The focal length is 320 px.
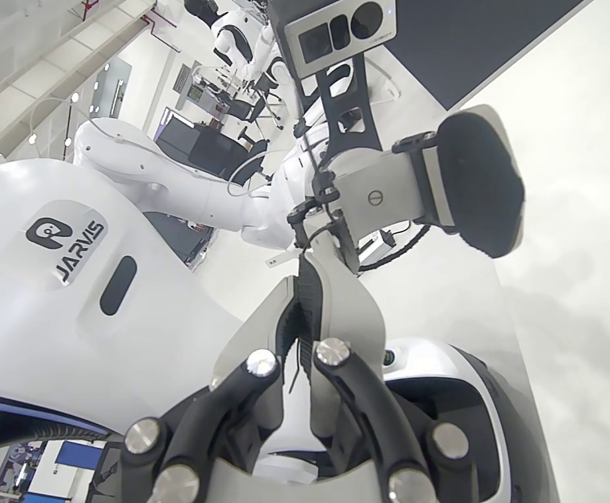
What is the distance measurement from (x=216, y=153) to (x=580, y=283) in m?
3.001

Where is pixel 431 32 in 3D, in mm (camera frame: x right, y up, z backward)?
(558, 952, -1442)

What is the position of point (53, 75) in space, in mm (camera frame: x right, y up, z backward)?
(-3819, 2715, -4642)

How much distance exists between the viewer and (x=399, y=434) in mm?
65

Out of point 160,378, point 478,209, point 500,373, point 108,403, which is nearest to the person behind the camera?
point 478,209

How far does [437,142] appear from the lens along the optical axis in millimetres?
165

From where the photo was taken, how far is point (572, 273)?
0.361 m

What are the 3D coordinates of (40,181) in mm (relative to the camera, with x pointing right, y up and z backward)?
(-266, 73, -305)

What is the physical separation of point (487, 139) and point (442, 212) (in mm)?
52

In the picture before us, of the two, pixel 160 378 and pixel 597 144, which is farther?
pixel 597 144

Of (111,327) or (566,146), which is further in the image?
(566,146)

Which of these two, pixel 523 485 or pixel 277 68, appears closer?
pixel 523 485

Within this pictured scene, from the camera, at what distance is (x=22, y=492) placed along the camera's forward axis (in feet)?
12.429

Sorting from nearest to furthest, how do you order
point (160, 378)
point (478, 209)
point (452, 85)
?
point (478, 209) < point (160, 378) < point (452, 85)

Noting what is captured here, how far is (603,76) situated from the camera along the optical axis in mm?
442

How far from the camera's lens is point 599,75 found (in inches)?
17.63

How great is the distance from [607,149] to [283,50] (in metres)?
0.438

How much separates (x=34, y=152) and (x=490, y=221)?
6.438 m

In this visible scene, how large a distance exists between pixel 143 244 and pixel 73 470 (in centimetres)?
605.4

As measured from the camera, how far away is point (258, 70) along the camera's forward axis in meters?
2.294

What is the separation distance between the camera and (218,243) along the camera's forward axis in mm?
4168

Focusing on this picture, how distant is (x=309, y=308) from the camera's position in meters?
0.113

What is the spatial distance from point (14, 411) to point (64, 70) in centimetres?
645.5
